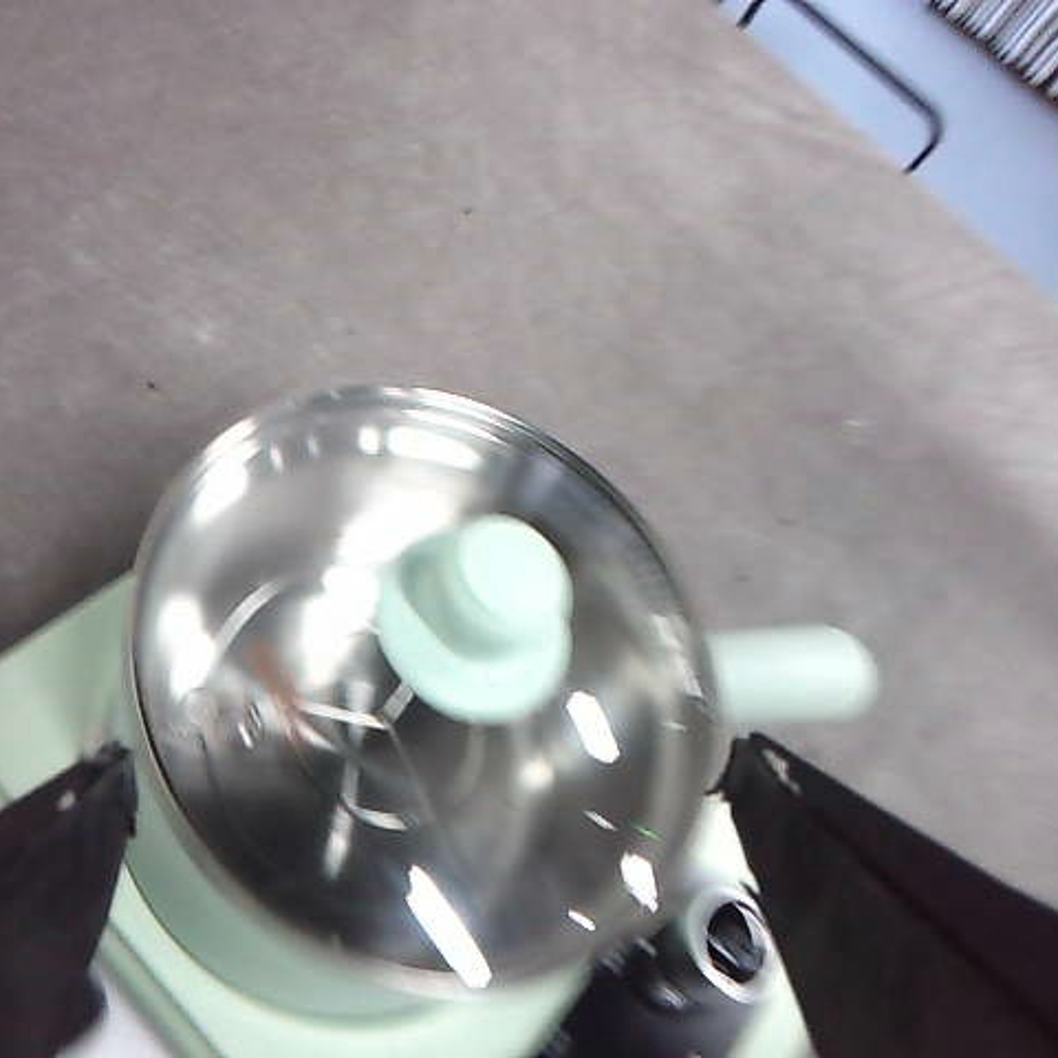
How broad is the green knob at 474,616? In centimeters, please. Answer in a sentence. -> Width-wise, the green knob at 474,616 comes in at 4.5 cm.
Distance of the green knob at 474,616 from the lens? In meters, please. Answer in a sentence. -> The green knob at 474,616 is at a depth of 0.223 m.
